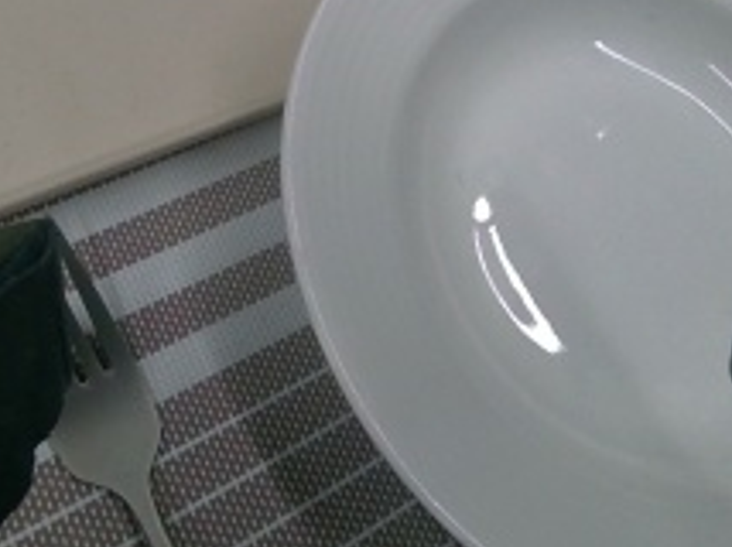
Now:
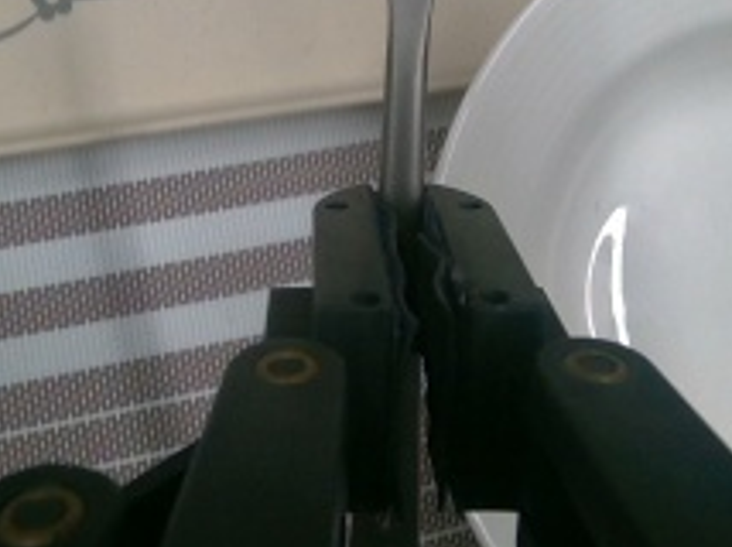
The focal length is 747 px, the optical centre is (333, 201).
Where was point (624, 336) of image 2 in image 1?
[529, 292]
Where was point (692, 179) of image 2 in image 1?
[537, 131]
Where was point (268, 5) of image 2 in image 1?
[81, 76]
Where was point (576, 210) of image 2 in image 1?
[438, 183]
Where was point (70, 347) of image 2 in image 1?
out of view
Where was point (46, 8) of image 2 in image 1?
out of view
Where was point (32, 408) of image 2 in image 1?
out of view
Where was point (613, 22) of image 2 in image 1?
out of view
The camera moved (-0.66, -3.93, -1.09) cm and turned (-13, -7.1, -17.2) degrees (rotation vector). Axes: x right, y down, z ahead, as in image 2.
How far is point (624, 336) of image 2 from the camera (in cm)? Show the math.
Match in image 1: (529, 292)
Lens distortion: small
With the camera's turn undone = (529, 292) rotated by (13, 7.1, 17.2) degrees = (616, 194)
Shift in y = 194 - 336 = -142 px
Pixels from centre = 194 - 201 = -7 px
Depth = (focal length * move down - pixels from centre * move ahead) / shift = (747 * (-3.93) - (-7) * (-1.09)) / (-142) = (-2935.71 - 7.63) / (-142) = -2943.34 / (-142) = 20.7 cm
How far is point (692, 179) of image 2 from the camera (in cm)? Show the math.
Match in image 1: (537, 131)
Lens distortion: small
With the camera's turn undone = (537, 131) rotated by (13, 7.1, 17.2) degrees = (689, 34)
Shift in y = 34 - 179 = -145 px
Pixels from centre = 34 - 201 = -167 px
Depth = (focal length * move down - pixels from centre * move ahead) / shift = (747 * (-3.93) - (-167) * (-1.09)) / (-145) = (-2935.71 - 182.03) / (-145) = -3117.74 / (-145) = 21.5 cm
